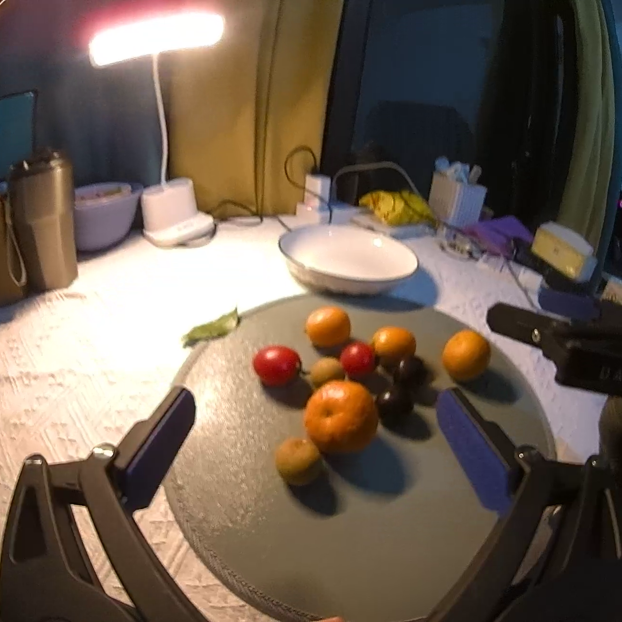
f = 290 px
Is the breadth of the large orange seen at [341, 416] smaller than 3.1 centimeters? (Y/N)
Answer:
N.
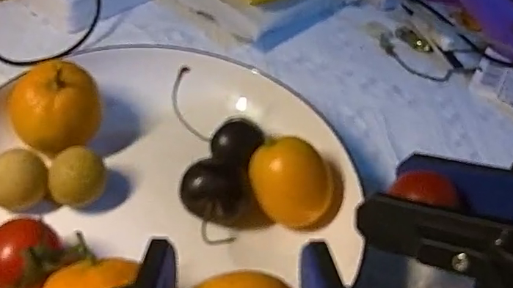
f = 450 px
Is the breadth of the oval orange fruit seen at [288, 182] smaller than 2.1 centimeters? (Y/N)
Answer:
N.
